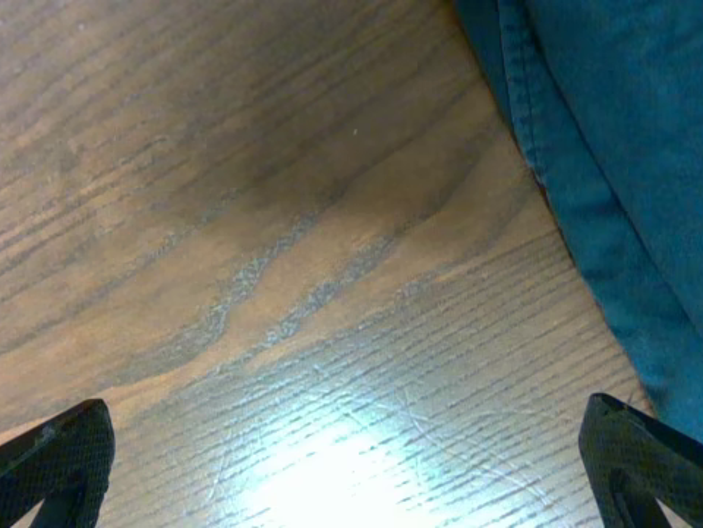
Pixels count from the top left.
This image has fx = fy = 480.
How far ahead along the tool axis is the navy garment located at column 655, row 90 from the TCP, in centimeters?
Around 9.2 cm

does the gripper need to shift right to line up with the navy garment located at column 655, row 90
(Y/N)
Y

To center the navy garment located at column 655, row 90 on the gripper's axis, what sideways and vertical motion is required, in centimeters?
Right: 10.2 cm and up: 5.8 cm

